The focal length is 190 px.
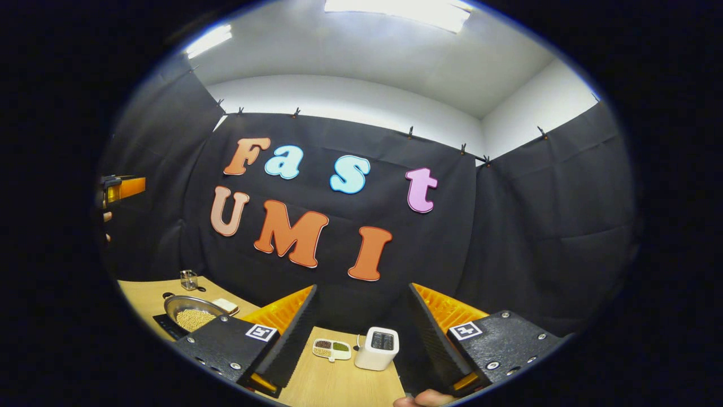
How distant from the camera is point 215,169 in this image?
2.900 feet

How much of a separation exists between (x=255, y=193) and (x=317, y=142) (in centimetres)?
44.0

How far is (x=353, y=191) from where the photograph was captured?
82.5cm

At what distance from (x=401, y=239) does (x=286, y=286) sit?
602 millimetres

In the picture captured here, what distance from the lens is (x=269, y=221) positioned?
82.1cm

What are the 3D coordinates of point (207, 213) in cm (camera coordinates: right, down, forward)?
(-90.6, -5.4, 85.4)

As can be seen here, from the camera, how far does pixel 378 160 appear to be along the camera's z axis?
2.786ft

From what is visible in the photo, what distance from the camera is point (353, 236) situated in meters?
0.81

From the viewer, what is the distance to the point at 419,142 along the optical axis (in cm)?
86.3

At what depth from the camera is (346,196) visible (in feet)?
2.72

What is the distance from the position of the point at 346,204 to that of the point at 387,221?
7.91 inches

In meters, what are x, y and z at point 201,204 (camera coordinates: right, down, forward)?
(-0.976, -0.116, 0.858)

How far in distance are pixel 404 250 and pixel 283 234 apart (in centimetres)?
55.8

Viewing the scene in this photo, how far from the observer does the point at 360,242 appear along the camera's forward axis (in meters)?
0.81

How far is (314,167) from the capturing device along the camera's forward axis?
853 mm

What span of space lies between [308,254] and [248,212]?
408mm

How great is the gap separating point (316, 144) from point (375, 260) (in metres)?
0.71

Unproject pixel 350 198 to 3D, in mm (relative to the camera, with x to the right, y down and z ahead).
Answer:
(-27, -118, 828)
